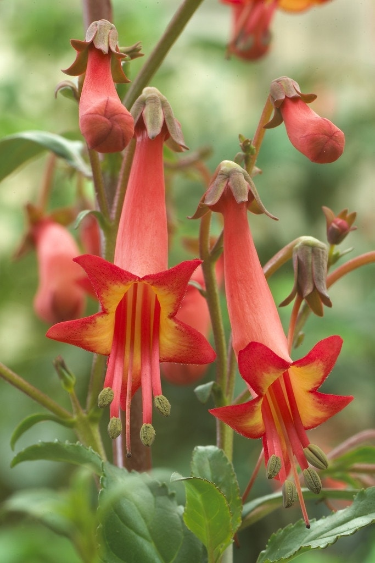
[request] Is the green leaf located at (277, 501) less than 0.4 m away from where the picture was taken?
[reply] yes
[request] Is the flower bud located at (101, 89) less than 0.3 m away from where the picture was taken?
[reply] yes
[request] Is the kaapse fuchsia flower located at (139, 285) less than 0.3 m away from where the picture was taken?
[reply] yes
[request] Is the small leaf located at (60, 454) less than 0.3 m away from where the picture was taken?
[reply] yes
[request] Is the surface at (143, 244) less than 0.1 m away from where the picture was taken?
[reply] no
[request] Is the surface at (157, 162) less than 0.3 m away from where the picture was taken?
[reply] yes
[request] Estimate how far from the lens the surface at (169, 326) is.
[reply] 0.178 m.
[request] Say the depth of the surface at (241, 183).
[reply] Its depth is about 0.186 m.
